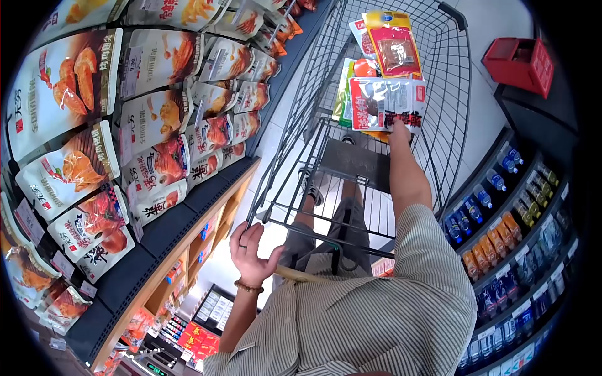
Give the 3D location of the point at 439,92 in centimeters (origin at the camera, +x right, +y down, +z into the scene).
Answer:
(49.0, -31.8, 42.8)

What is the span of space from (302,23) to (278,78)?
1.228ft

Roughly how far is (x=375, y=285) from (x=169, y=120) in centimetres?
62.6

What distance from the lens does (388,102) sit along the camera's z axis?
58.2 centimetres

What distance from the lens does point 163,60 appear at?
1.007 ft

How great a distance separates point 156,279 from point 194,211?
369mm

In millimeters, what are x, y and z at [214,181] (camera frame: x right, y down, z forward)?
(-414, -45, 1007)

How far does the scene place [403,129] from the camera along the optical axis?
1.627 feet

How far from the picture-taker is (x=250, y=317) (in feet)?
1.250

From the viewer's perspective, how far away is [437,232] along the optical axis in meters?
0.237

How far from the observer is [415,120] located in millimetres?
581

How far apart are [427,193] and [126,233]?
2.862ft

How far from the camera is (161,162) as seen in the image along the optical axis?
512mm

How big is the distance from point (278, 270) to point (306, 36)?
1.110 m

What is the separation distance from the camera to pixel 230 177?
1.096 metres

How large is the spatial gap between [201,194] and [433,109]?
1.064m

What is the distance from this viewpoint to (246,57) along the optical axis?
61.3 centimetres

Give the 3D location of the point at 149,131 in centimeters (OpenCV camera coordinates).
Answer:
(-38.8, -16.0, 41.4)
